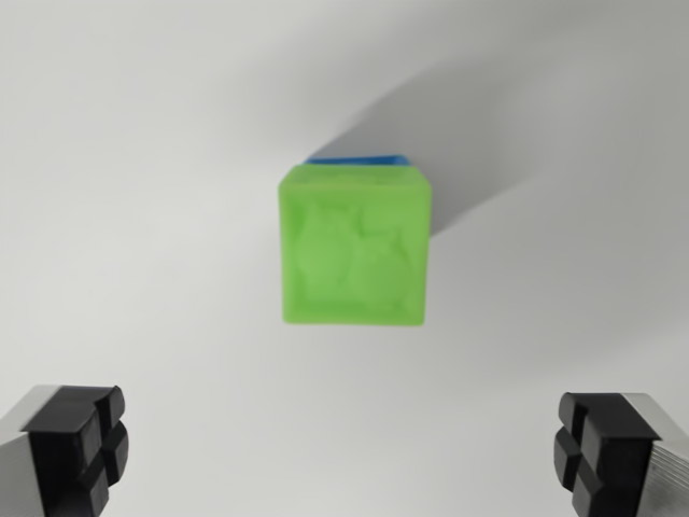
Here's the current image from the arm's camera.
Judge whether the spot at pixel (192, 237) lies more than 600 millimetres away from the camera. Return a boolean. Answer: False
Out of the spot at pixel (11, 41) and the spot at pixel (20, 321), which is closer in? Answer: spot at pixel (11, 41)
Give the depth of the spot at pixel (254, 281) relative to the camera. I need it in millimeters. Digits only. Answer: 314
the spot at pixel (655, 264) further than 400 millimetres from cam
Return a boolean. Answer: False
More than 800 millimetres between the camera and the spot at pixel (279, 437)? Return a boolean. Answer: False
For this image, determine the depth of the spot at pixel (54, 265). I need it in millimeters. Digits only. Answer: 313
